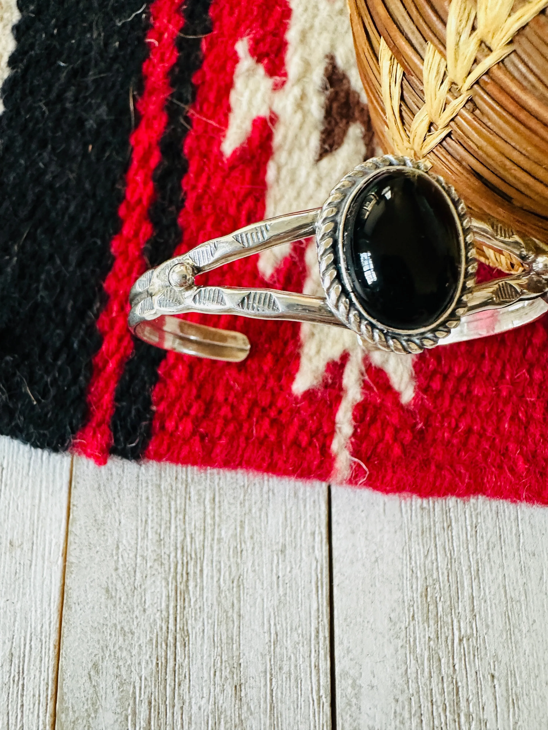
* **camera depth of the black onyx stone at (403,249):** 110 millimeters
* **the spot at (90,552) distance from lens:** 142 millimeters
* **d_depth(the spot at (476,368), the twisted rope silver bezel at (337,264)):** 32 millimeters
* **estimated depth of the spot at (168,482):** 143 millimeters
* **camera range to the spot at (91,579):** 141 millimeters
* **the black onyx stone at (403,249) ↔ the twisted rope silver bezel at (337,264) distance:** 8 millimeters
